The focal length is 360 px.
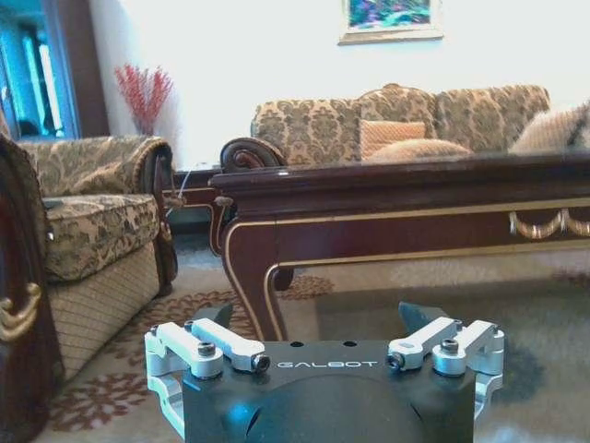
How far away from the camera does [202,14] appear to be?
8.770 ft

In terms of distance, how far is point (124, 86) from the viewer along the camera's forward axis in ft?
8.382

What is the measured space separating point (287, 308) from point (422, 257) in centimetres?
68.5

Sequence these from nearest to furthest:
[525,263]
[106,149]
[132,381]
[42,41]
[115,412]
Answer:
[115,412]
[132,381]
[106,149]
[525,263]
[42,41]

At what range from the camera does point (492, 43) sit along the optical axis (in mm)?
2702

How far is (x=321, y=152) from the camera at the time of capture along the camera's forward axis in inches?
98.44

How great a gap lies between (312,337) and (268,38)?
7.791ft

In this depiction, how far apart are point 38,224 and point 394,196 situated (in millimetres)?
763

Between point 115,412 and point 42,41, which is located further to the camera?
point 42,41

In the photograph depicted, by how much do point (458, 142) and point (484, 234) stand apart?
1.928m

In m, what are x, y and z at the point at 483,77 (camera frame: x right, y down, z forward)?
(1.426, -1.138, 2.742)

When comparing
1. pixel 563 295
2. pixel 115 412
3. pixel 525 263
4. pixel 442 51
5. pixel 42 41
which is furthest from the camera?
pixel 442 51

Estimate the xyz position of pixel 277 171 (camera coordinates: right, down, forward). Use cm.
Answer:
(-3.9, -11.1, 73.2)

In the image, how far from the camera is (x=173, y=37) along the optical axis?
8.861ft

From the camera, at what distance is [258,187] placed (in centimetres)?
73.0

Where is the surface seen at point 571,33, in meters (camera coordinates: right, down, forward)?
(2.046, -1.436, 2.685)

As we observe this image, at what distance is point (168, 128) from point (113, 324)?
205.7 cm

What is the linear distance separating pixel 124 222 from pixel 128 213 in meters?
0.041

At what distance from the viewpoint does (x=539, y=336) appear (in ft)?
3.345

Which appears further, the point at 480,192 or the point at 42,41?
the point at 42,41

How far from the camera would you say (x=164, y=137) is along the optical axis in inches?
109.27

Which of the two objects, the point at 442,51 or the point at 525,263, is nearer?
the point at 525,263

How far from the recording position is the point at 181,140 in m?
2.819
